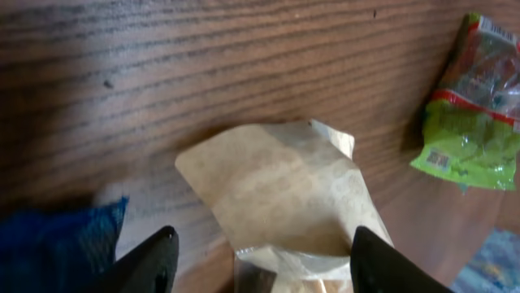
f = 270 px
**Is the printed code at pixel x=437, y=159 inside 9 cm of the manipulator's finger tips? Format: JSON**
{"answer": false}

